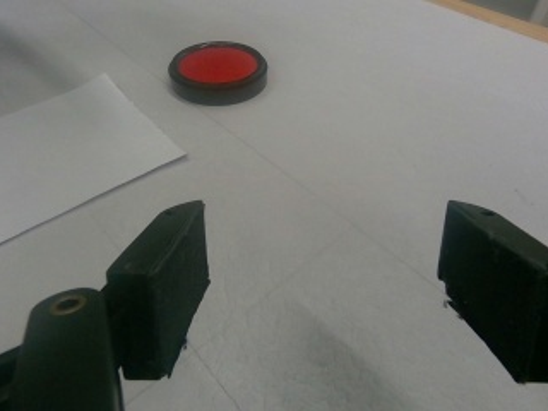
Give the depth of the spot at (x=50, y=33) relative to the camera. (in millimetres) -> 321 mm
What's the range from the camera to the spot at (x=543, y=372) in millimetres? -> 65 mm
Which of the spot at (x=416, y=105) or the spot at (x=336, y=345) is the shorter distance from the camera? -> the spot at (x=336, y=345)
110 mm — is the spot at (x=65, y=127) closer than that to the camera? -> no
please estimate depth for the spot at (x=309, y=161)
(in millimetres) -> 212 mm
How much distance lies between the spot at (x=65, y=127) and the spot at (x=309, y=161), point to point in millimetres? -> 149 mm
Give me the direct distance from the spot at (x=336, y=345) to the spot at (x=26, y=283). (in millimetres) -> 129 mm
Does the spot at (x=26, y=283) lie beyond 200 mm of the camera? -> no
